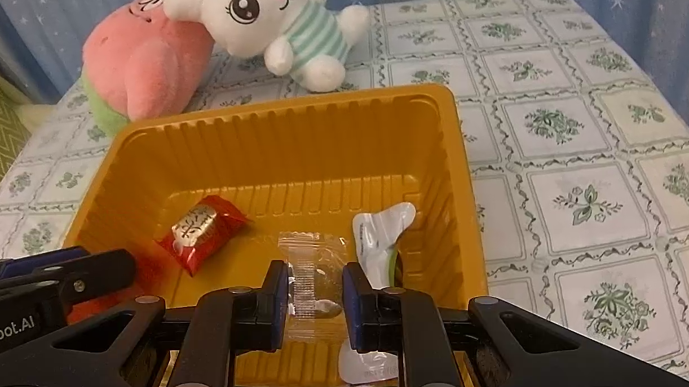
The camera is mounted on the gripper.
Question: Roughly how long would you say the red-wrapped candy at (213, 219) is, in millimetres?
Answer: 59mm

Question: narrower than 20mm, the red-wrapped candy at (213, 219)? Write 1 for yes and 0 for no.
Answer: 0

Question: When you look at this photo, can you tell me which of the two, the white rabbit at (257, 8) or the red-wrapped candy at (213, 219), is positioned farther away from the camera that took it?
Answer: the white rabbit

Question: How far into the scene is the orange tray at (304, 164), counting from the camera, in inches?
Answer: 12.8in

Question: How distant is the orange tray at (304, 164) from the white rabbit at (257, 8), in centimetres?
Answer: 15.7cm

